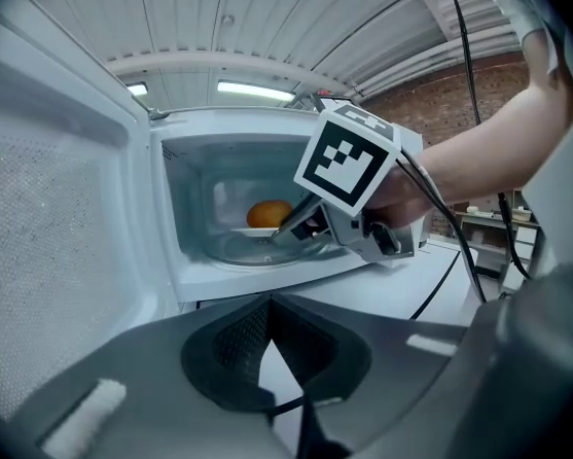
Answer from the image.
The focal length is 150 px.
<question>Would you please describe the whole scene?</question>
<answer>An open white microwave sits on a white surface with a rounded orange item inside it, and a person's hand is holding a gripper device that reaches into it. The dark jaws of another gripper are in the foreground. Behind are a brick wall, some shelving or drawers, and a white ceiling with bright lights.</answer>
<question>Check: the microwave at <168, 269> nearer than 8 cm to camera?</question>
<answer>no</answer>
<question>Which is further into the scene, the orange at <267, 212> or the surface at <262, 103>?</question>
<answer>surface at <262, 103></answer>
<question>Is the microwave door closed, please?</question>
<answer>No, the microwave door is open.</answer>
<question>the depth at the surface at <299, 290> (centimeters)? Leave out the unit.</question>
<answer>22.8</answer>
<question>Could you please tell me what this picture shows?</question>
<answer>It shows a person using a hand-held gripper with a black-and-white marker on it to reach toward a rounded orange item inside an open white microwave.</answer>
